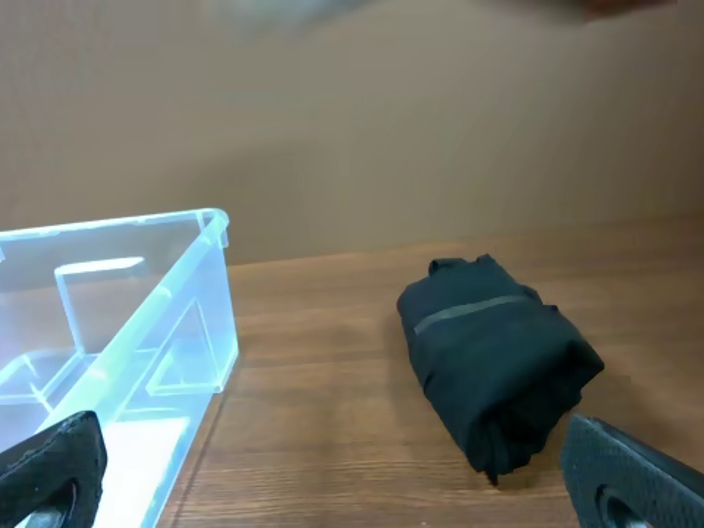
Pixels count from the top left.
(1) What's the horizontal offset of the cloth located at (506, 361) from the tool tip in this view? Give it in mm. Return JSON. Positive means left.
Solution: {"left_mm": -96}
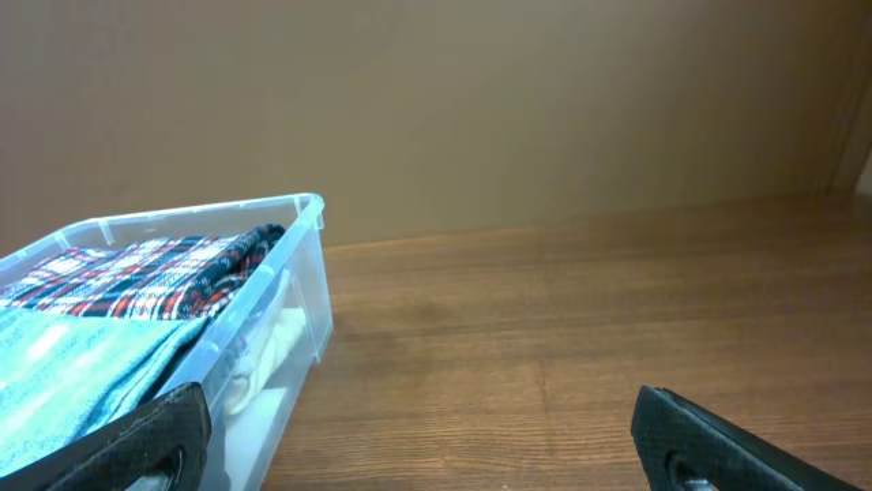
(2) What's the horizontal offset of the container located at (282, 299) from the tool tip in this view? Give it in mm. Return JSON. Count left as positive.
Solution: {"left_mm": 112}
